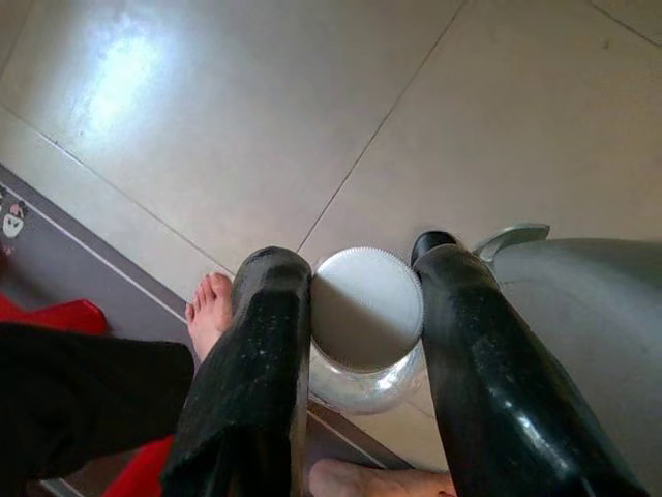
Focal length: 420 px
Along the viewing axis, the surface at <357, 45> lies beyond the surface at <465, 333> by 53.8 centimeters.
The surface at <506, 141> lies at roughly 58.2 centimeters from the camera.
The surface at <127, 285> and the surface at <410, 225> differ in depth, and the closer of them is the surface at <410, 225>.
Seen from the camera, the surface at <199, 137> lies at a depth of 66.5 centimeters.
